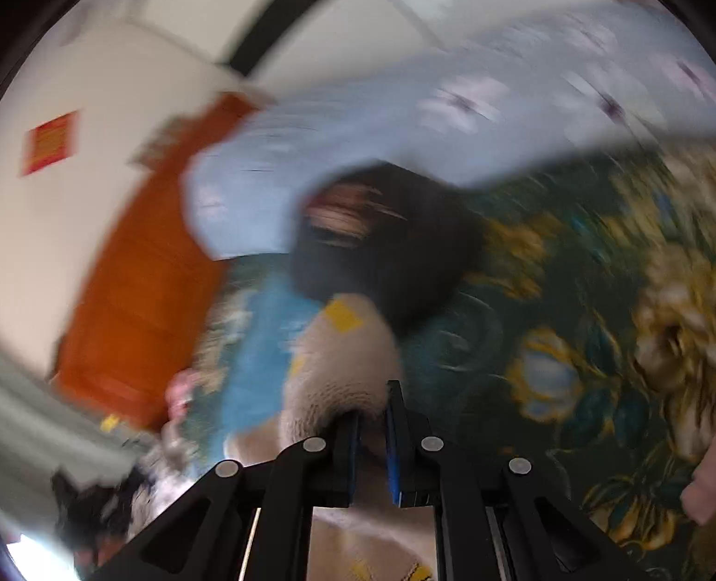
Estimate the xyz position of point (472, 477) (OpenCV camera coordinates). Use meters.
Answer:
(0.030, 0.049, 0.060)

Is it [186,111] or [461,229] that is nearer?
[461,229]

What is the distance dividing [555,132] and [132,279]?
1291mm

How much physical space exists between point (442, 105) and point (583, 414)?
558 mm

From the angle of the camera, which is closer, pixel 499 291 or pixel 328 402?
pixel 328 402

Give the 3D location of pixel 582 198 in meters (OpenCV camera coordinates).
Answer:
(0.254, -0.113, 0.241)

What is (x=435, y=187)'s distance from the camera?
38.3 cm

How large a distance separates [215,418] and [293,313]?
378 millimetres

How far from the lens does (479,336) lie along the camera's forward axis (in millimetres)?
270

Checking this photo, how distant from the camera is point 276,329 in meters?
0.595

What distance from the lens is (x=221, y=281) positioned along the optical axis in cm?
111.7

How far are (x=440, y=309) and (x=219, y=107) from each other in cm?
154.4

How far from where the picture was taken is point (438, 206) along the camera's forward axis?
358 mm

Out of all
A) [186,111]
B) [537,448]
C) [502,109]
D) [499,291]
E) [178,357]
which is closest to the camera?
[537,448]

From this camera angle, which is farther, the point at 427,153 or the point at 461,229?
the point at 427,153

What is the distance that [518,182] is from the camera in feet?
1.052

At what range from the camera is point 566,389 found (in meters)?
0.181

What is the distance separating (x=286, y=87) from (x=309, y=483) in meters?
1.807

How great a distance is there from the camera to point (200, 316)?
1048 mm

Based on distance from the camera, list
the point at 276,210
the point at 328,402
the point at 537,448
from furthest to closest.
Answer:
the point at 276,210 > the point at 537,448 > the point at 328,402

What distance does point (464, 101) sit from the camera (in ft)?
1.353

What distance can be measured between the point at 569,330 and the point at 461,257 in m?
0.154

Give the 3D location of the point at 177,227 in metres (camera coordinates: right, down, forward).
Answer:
(-0.748, -0.275, 1.003)
